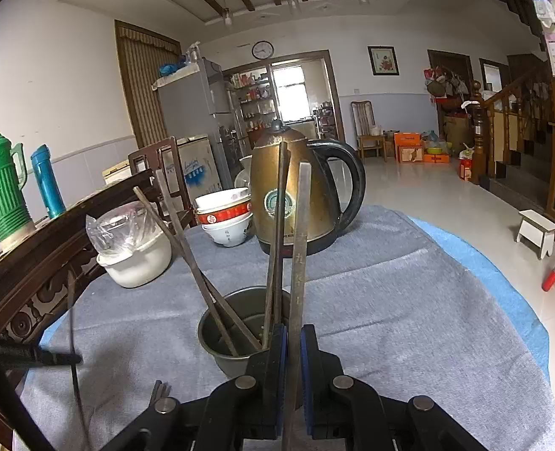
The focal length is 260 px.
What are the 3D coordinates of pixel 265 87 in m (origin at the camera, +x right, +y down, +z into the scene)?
(-0.231, -2.424, 4.100)

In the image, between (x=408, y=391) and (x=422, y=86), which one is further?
(x=422, y=86)

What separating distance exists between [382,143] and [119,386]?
14.221 ft

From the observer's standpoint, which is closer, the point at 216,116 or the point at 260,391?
the point at 260,391

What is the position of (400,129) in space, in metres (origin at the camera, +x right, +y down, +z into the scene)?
(2.059, -1.723, 3.911)

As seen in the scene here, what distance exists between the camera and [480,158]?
2165mm

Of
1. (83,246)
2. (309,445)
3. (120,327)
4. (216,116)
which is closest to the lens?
(309,445)

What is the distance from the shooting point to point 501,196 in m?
1.83

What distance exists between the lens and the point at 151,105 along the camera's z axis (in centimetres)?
242.3

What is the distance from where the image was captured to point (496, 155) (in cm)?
200.2

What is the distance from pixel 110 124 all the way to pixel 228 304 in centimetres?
235.4

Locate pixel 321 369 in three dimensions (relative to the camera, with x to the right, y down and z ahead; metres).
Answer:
(0.015, 0.050, 0.080)

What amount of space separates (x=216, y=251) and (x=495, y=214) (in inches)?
86.02

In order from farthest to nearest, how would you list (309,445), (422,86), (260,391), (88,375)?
(422,86) → (88,375) → (309,445) → (260,391)

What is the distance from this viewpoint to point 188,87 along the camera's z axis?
2.44m

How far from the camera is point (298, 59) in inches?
146.48

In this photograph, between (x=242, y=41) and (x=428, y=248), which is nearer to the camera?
(x=428, y=248)

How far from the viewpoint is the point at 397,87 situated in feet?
12.01

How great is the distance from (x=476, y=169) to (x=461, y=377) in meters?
3.03

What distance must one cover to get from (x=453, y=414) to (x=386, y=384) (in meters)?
0.07

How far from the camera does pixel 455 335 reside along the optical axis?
0.703ft

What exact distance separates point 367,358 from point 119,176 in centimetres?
185.4

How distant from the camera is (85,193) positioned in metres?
1.50
